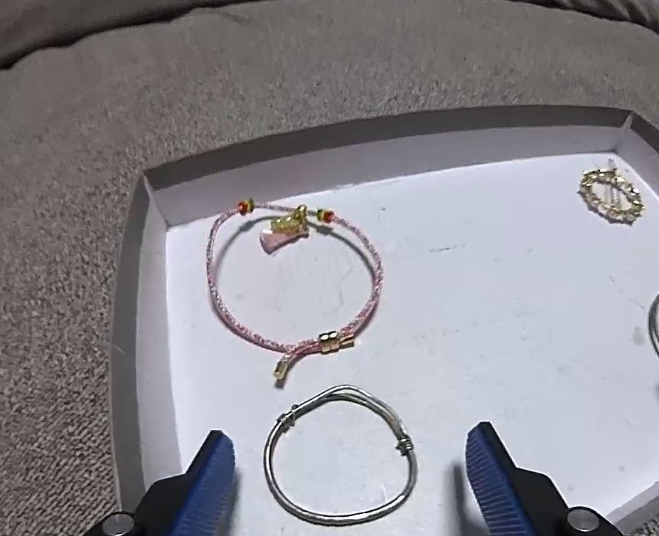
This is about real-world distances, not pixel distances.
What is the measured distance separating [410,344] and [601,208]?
143mm

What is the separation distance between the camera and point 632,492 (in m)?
0.111

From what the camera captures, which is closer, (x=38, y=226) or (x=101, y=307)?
(x=101, y=307)

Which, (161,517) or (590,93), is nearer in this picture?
(161,517)

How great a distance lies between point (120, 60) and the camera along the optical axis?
0.381 metres

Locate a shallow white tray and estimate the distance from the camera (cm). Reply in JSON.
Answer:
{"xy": [495, 297], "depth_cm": 17.1}

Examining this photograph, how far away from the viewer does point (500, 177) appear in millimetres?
222

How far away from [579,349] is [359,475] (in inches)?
3.95

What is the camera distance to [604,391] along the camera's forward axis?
139mm

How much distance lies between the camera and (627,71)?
0.384 m

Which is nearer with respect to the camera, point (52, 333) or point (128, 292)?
point (128, 292)

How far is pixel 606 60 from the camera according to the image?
0.401m

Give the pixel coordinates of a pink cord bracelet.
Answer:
[297, 281]

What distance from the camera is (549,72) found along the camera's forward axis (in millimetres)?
344

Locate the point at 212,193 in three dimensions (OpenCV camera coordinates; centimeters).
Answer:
(-5.5, -3.6, 20.1)

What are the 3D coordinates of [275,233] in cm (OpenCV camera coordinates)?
(-2.4, -1.5, 19.4)

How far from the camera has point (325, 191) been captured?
0.215 m

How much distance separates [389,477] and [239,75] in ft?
1.024

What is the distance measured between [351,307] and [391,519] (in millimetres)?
82
